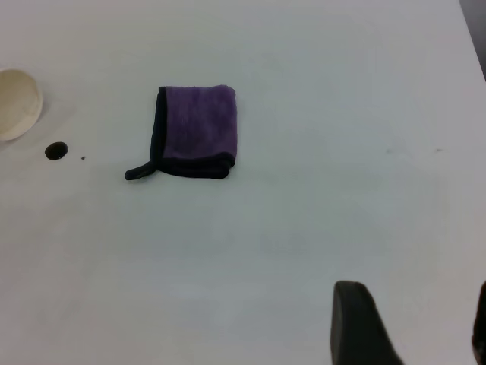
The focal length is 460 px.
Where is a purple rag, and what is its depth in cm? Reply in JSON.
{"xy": [194, 125], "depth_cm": 57.4}
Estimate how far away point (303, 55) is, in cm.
65.4
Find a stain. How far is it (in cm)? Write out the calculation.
Pixel: (56, 151)
Edges: (46, 156), (66, 146)
Span in pixels = √((66 - 46)² + (156 - 146)²) = 22 px
Real span ≈ 2.7 cm
Depth = focal length · real span / span in pixels = 460 · 2.7 / 22 = 56.5 cm
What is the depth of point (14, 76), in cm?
60.4
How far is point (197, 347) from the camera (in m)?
0.45
